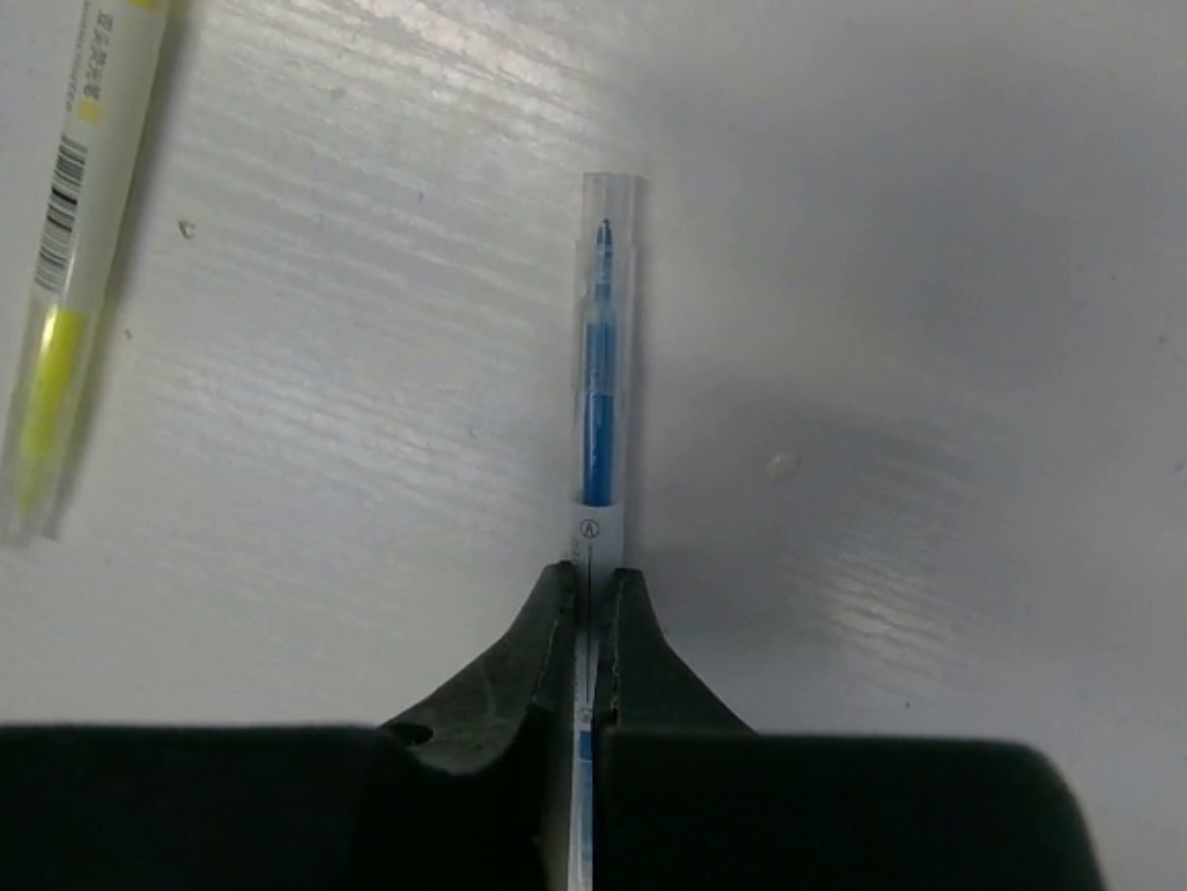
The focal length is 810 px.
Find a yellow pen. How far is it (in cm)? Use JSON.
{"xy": [121, 35], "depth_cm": 11.9}
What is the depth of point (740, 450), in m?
0.14
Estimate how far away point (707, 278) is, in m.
0.13
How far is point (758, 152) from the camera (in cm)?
12.2
